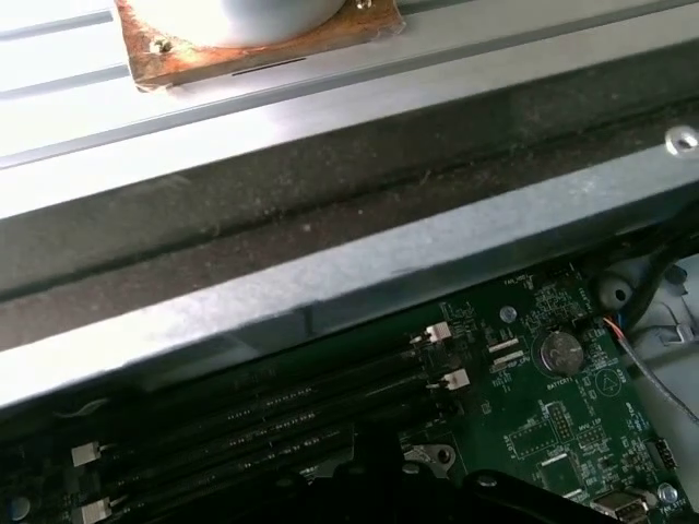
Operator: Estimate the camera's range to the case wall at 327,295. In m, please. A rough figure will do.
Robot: 0.05
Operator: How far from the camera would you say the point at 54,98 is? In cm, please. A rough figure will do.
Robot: 23
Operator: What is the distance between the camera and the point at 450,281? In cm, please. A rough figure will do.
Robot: 17
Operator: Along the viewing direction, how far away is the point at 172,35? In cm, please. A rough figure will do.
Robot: 24
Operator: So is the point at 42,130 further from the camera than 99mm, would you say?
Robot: yep
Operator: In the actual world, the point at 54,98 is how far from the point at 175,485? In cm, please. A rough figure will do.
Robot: 21
